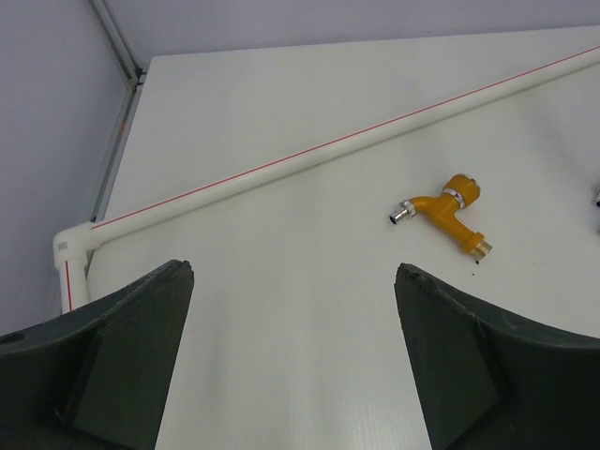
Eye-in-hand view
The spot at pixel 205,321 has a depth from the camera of 0.399 m.
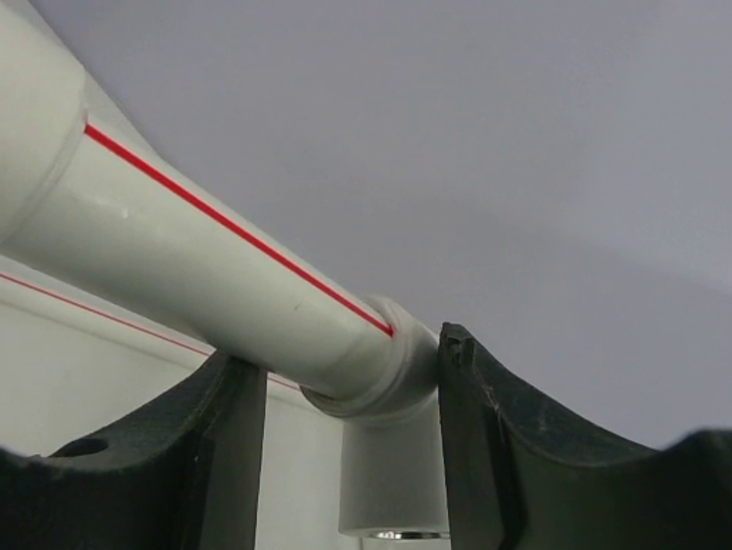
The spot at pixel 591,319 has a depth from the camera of 0.747 m.
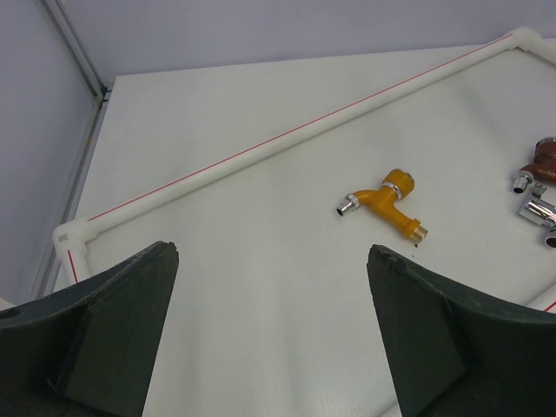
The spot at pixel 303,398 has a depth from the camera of 0.341 m.
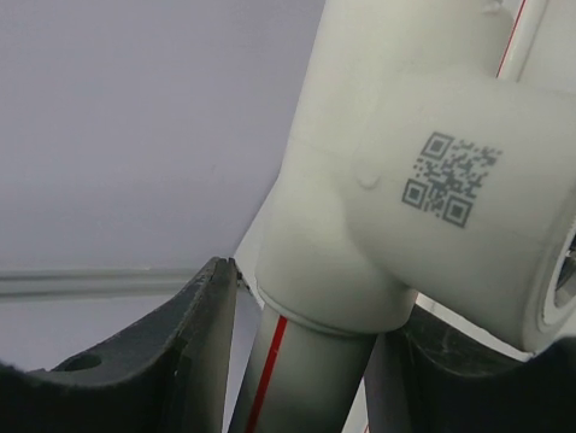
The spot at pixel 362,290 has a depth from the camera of 0.086 m.
